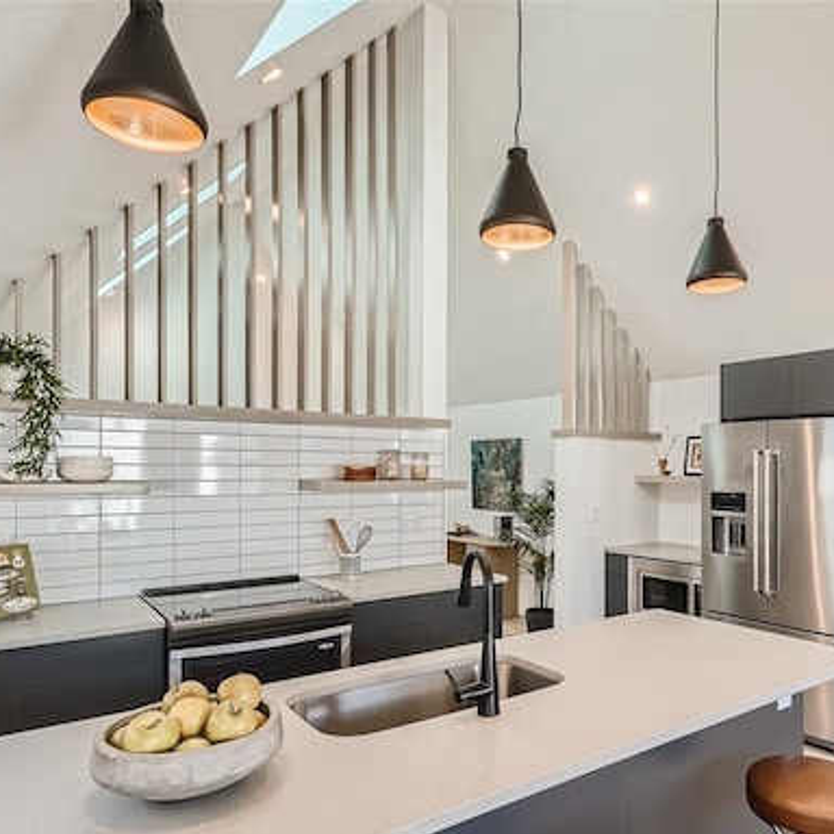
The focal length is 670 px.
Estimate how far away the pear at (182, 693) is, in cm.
130.4
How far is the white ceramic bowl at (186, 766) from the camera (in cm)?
110.8
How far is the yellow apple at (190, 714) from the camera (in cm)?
119.7
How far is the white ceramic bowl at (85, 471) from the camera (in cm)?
276.6
